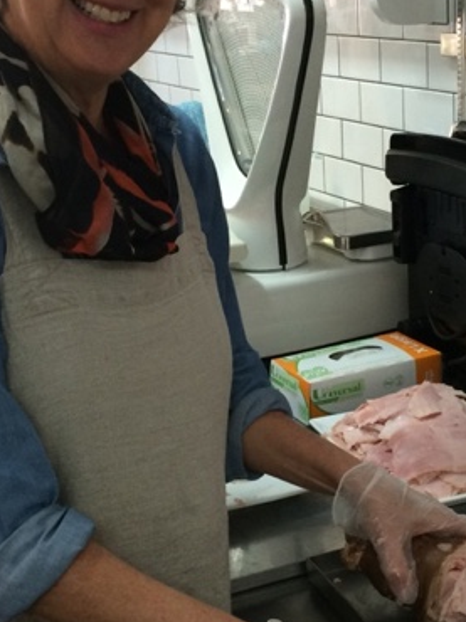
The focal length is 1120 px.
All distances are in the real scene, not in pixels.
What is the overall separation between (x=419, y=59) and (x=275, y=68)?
0.32m

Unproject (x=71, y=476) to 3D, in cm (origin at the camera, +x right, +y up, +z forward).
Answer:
(-14, -14, 97)

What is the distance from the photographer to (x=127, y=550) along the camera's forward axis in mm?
997

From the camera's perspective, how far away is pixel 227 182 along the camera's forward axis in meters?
1.87

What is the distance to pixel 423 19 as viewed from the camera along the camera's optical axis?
1795 mm

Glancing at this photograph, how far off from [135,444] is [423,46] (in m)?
1.13

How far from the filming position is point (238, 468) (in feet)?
4.01

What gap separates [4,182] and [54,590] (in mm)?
331

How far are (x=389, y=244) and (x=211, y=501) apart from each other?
0.83 m

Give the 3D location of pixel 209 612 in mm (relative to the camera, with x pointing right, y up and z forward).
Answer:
(-18, -239, 889)

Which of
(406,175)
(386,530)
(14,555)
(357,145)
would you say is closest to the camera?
(14,555)

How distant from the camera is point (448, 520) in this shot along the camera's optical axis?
1102 mm

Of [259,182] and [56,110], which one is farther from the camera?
[259,182]

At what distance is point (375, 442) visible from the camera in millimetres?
1376

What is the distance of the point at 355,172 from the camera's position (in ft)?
7.11

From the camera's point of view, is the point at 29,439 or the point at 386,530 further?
the point at 386,530

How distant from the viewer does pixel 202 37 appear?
74.0 inches

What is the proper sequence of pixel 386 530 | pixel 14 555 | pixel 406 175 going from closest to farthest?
1. pixel 14 555
2. pixel 386 530
3. pixel 406 175

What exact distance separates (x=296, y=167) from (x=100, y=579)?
984 mm

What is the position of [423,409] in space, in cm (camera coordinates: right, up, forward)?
(24, -12, 140)

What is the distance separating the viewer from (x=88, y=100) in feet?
3.38

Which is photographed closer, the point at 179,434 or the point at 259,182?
the point at 179,434

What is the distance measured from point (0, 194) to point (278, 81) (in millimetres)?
785
